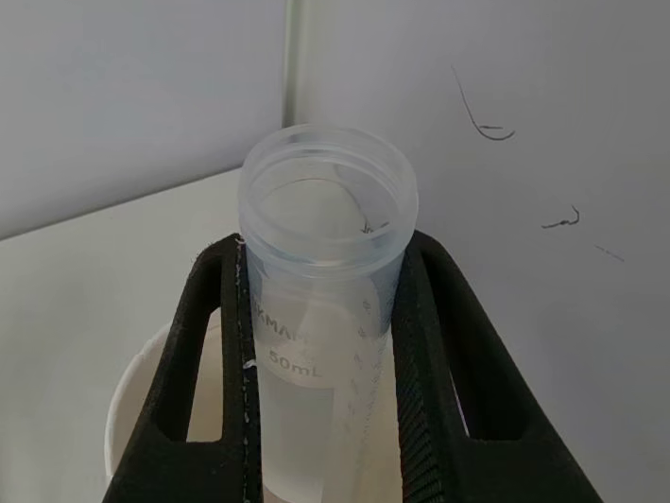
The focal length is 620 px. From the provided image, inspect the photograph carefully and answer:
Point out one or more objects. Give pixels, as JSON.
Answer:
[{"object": "empty clear test tube", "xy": [326, 308]}]

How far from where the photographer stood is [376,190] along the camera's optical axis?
12.3 cm

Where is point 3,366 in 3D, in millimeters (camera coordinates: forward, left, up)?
(243, 139, -48)

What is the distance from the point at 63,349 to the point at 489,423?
0.21 metres

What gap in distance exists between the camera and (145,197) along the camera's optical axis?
30.9cm

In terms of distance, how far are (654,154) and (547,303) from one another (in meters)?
0.07

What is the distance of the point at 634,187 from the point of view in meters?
0.16

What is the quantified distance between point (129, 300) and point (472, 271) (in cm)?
14.7

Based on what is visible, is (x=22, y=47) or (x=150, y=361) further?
(x=22, y=47)

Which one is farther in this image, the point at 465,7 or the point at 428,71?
the point at 428,71

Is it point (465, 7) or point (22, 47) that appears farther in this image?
point (22, 47)

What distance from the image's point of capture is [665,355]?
16.9 centimetres

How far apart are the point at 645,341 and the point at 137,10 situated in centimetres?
21.9

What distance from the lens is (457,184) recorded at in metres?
0.23

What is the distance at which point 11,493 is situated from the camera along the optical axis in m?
0.21

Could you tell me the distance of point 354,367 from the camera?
0.414ft

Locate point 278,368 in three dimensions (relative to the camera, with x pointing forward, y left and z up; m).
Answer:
(0.125, 0.012, -0.024)

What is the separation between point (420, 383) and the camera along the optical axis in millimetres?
93
